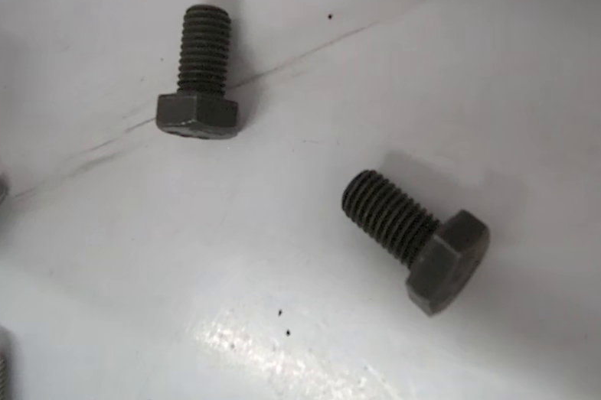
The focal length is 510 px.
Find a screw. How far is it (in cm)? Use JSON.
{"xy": [442, 252], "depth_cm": 11.0}
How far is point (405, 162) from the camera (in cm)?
13.4
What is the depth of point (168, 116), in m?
0.14
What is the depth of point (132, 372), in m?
0.17
